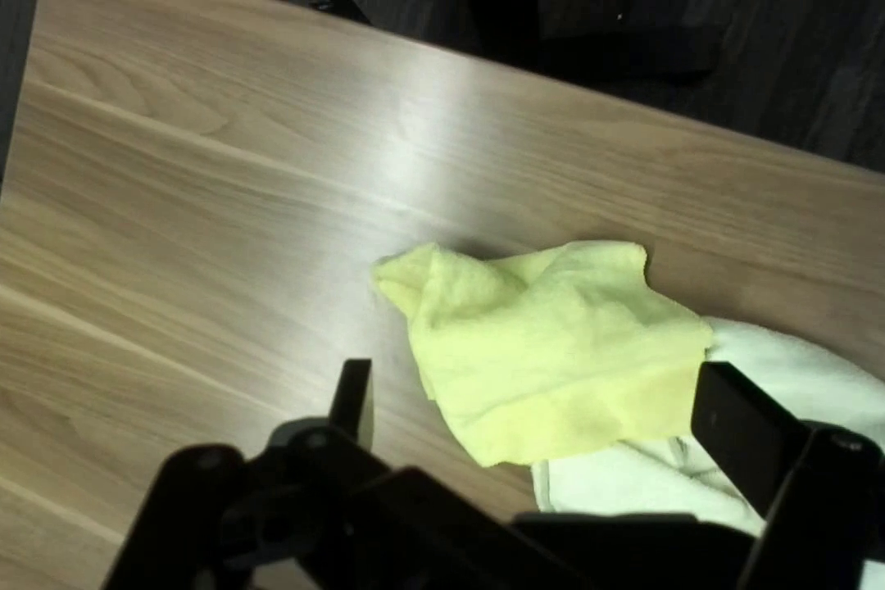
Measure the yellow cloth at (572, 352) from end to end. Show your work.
Actual size ≈ 16.6 cm
Edge pixels: (414, 355), (703, 351)
Size in the image = sqrt((703 - 414)^2 + (355 - 351)^2) = 289 px
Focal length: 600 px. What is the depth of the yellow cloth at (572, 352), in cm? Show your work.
Distance from the camera = focal length * actual size / size in the image = 600 * 16.6 / 289 = 34.5 cm
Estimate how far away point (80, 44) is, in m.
0.462
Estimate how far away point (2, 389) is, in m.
0.515
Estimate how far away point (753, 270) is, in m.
0.374
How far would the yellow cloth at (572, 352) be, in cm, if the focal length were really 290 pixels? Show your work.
Distance from the camera = focal length * actual size / size in the image = 290 * 16.6 / 289 = 16.7 cm
